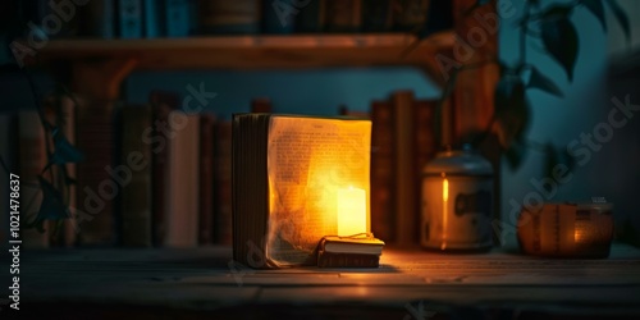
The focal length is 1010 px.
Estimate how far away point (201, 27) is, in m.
1.586
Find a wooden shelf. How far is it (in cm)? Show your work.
Location: (260, 50)
Endpoints: (41, 54), (448, 50)
Size in pixels = √((448 − 41)² + (54 − 50)²) = 407 px
Actual size ≈ 64.5 cm
Distance from the camera = focal length × actual size ÷ size in pixels = 1010 × 64.5 ÷ 407 = 160.1 cm
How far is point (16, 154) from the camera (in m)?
1.566
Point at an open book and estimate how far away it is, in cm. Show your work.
Location: (296, 184)
Endpoints: (246, 264), (339, 118)
Size in pixels = √((339 − 246)² + (264 − 118)²) = 173 px
Actual size ≈ 23.8 cm
Distance from the camera = focal length × actual size ÷ size in pixels = 1010 × 23.8 ÷ 173 = 138.9 cm
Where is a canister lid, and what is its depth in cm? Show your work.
Location: (458, 163)
Endpoints: (426, 164), (489, 163)
Size in pixels = √((489 − 426)² + (164 − 163)²) = 63 px
Actual size ≈ 9.2 cm
Distance from the camera = focal length × actual size ÷ size in pixels = 1010 × 9.2 ÷ 63 = 147.5 cm
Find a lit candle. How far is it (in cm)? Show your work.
Location: (351, 211)
Endpoints: (351, 234), (352, 187)
Size in pixels = √((352 − 351)² + (234 − 187)²) = 47 px
Actual size ≈ 6.6 cm
Distance from the camera = focal length × actual size ÷ size in pixels = 1010 × 6.6 ÷ 47 = 141.8 cm
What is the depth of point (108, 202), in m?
1.562
